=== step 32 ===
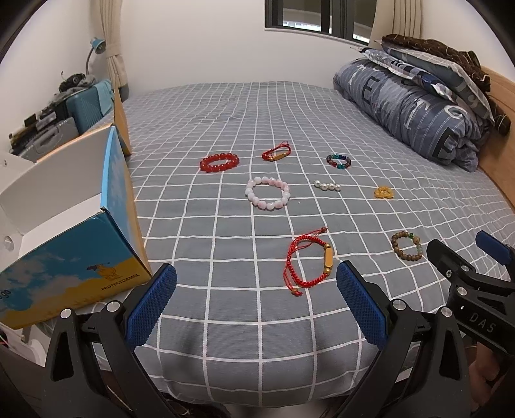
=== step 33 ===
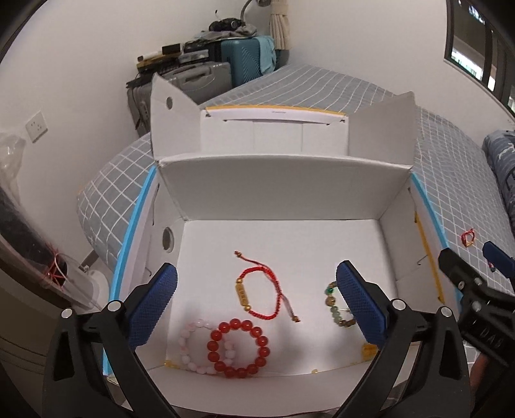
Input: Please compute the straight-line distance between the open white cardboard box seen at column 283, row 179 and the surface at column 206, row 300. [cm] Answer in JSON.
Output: {"estimate_cm": 17.9}
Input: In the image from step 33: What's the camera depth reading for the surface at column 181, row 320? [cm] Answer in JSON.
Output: {"estimate_cm": 21.2}
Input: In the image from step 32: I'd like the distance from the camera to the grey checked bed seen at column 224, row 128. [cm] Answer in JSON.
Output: {"estimate_cm": 57.4}
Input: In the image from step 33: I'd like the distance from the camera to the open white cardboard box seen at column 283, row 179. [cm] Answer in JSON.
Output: {"estimate_cm": 23.2}
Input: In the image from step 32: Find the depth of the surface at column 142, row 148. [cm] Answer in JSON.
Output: {"estimate_cm": 46.6}
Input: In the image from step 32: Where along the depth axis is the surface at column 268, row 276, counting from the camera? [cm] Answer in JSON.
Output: {"estimate_cm": 20.2}
